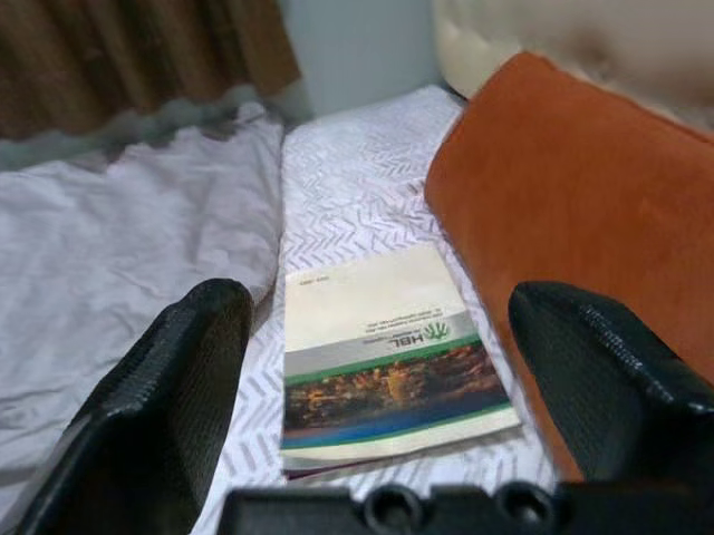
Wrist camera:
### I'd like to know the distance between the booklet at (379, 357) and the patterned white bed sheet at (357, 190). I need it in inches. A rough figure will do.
About 15in.

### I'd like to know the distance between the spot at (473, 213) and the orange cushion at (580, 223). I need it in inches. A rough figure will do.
About 6in.

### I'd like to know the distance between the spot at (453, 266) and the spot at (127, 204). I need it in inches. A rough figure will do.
About 26in.

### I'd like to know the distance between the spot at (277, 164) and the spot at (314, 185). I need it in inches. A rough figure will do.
About 5in.

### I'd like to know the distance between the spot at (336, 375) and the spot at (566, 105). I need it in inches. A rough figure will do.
About 13in.

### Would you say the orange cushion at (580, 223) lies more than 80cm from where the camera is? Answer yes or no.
no

